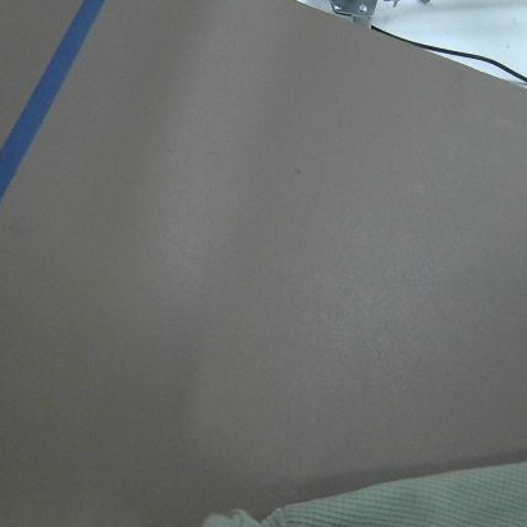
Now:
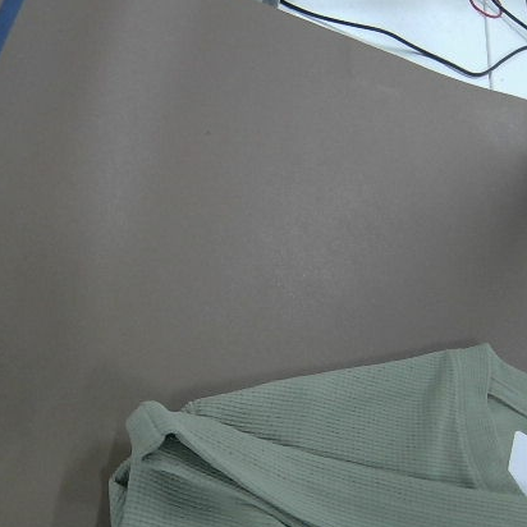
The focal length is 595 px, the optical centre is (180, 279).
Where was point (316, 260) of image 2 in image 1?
[428, 327]
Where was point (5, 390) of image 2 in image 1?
[49, 482]
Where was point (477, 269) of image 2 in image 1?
out of view
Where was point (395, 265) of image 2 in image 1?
[526, 336]
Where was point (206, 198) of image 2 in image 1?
[295, 249]
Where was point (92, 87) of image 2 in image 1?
[166, 118]
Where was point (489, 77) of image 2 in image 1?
out of view
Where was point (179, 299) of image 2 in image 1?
[262, 373]
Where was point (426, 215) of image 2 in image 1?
out of view
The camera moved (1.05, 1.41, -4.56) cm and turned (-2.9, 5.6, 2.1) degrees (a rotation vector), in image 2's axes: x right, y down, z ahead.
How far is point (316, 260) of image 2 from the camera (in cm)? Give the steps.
Same point in image 1: (428, 327)
Lens distortion: small
Without the rotation = (428, 327) rotated by (2.9, -5.6, -2.1) degrees = (363, 288)
Parallax in x = 363 - 316 = 47 px
Pixels from centre = 363 - 180 = 183 px
Depth = (focal length × move right - pixels from centre × move ahead) / parallax = (595 × 1.05 - 183 × (-4.56)) / 47 = (624.75 - (-834.48)) / 47 = 1459.23 / 47 = 31.0 cm
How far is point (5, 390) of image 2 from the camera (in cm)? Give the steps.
Same point in image 1: (49, 482)
Lens distortion: small
Without the rotation = (49, 482) rotated by (2.9, -5.6, -2.1) degrees = (-4, 459)
Parallax in y = 459 - 390 = 69 px
Pixels from centre = 459 - 279 = 180 px
Depth = (focal length × move down - pixels from centre × move ahead) / parallax = (595 × 1.41 - 180 × (-4.56)) / 69 = (838.95 - (-820.8)) / 69 = 1659.75 / 69 = 24.1 cm
